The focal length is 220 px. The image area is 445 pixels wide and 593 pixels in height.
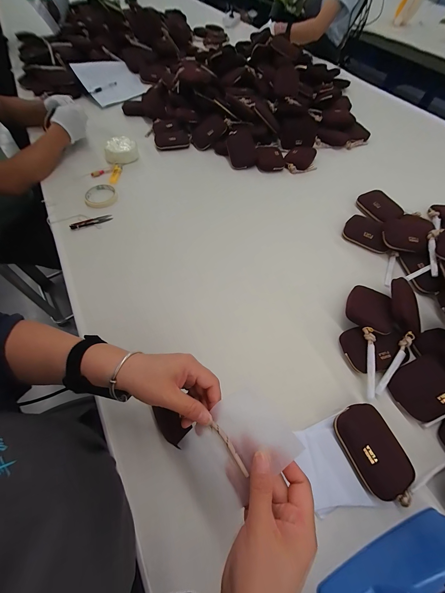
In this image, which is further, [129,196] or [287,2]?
[287,2]

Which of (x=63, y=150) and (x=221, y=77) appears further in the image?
(x=221, y=77)

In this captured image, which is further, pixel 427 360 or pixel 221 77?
pixel 221 77

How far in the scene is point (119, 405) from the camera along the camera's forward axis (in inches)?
15.12

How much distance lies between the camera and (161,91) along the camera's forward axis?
89.8cm

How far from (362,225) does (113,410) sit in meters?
0.692

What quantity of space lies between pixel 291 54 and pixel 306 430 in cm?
130.9

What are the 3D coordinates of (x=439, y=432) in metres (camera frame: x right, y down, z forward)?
(0.364, 0.227, 0.375)

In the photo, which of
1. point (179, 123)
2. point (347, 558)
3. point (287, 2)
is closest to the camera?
point (347, 558)

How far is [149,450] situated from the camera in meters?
0.369

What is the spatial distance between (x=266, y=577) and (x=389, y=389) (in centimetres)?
35.7

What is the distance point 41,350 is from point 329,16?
1991 millimetres

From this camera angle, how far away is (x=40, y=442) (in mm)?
232

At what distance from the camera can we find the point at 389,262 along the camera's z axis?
0.548 meters

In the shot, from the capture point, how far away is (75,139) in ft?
2.430

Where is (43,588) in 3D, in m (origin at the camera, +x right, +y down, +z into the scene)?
(-0.135, 0.220, 0.169)

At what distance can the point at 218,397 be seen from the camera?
0.263m

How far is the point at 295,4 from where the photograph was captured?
136.3 centimetres

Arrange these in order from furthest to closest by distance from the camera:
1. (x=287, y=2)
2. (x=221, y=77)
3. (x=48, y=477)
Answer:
(x=287, y=2)
(x=221, y=77)
(x=48, y=477)

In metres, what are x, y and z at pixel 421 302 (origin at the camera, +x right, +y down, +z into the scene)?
(0.435, 0.013, 0.489)

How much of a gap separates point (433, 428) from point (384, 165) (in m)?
0.805

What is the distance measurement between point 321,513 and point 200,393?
26.0cm

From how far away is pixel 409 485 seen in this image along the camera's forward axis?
0.330 meters
